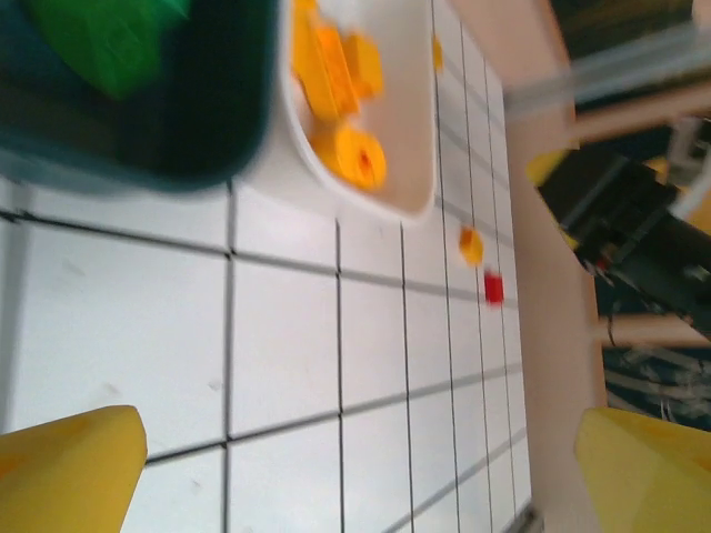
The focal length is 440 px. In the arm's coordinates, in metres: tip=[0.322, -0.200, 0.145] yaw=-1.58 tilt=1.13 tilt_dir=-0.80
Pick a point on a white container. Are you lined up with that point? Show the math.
White container: pixel (290, 172)
Going straight down, the gripper lands at: (62, 401)
Error right in the image ≈ 0.072 m
Error up in the image ≈ 0.111 m
Image right, in the arm's axes = (cos(yaw), sin(yaw)) = (cos(-1.58), sin(-1.58)) = (-0.009, -1.000)
Image up, in the arm's axes = (-sin(yaw), cos(yaw)) = (1.000, -0.009)
Move = error right × image right + error up × image up = 0.072 × (-0.009, -1.000) + 0.111 × (1.000, -0.009) = (0.110, -0.073) m
New position = tip + move = (0.322, -0.200) + (0.110, -0.073) = (0.432, -0.273) m
Distance to move = √(0.110² + (-0.073)²) = 0.132 m
Lined up (within 0.02 m)? 0.132 ≥ 0.02, so no
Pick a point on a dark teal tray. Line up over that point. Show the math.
Dark teal tray: pixel (186, 133)
Going straight down, the gripper lands at: (62, 401)
Error right in the image ≈ 0.028 m
Error up in the image ≈ 0.119 m
Image right, in the arm's axes = (cos(yaw), sin(yaw)) = (cos(-1.58), sin(-1.58)) = (-0.009, -1.000)
Image up, in the arm's axes = (-sin(yaw), cos(yaw)) = (1.000, -0.009)
Move = error right × image right + error up × image up = 0.028 × (-0.009, -1.000) + 0.119 × (1.000, -0.009) = (0.119, -0.029) m
New position = tip + move = (0.322, -0.200) + (0.119, -0.029) = (0.441, -0.229) m
Distance to move = √(0.119² + (-0.029)²) = 0.122 m
Already lined up (within 0.02 m)? 0.122 ≥ 0.02, so no
